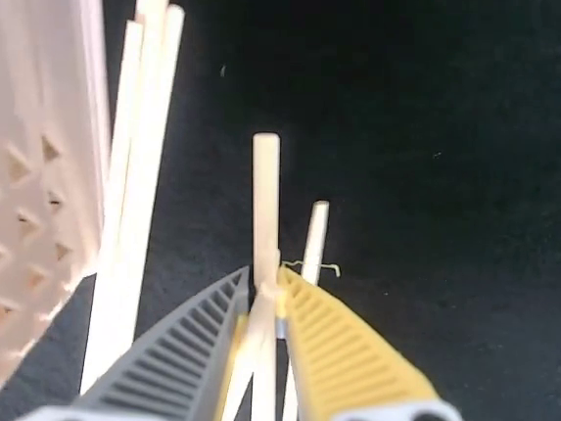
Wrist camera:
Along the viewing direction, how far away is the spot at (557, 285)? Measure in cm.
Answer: It's 17cm away.
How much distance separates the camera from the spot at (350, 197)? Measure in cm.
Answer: I'd estimate 16cm.
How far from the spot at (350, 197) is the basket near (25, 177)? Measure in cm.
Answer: The distance is about 10cm.
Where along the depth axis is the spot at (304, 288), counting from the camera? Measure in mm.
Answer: 121mm.
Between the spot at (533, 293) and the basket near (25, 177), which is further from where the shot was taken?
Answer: The spot at (533, 293) is deeper.
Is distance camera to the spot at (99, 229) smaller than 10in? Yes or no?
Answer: yes
